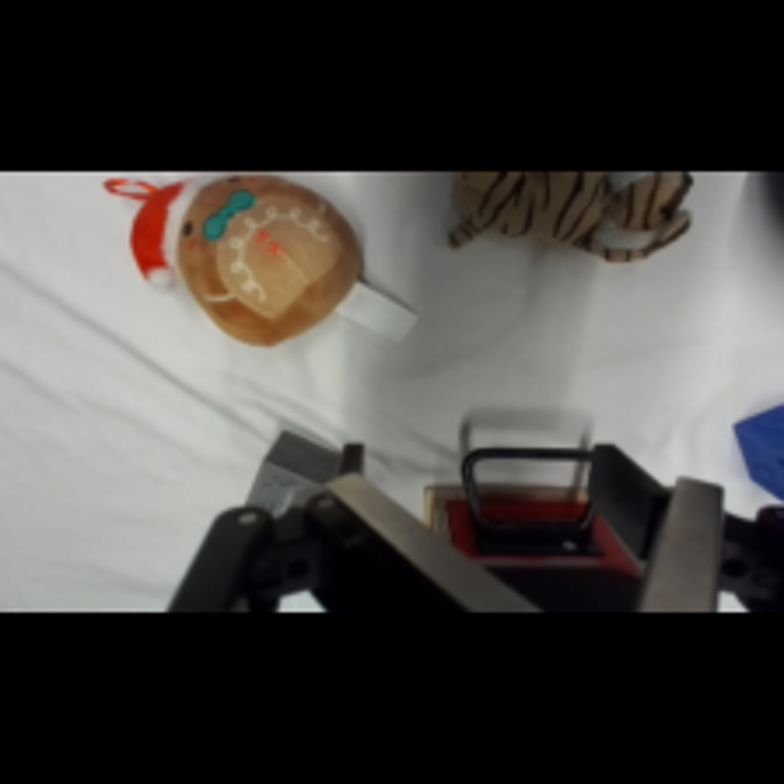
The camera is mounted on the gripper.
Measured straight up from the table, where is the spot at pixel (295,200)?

It's 58 mm up.

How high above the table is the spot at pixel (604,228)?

Its height is 47 mm.

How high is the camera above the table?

The camera is at 317 mm.

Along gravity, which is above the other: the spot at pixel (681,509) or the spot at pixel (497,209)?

It's the spot at pixel (681,509).

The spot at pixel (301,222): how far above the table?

Its height is 66 mm.

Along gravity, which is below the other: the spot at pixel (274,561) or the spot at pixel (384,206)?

It's the spot at pixel (384,206).

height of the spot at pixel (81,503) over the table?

Its height is 0 mm.

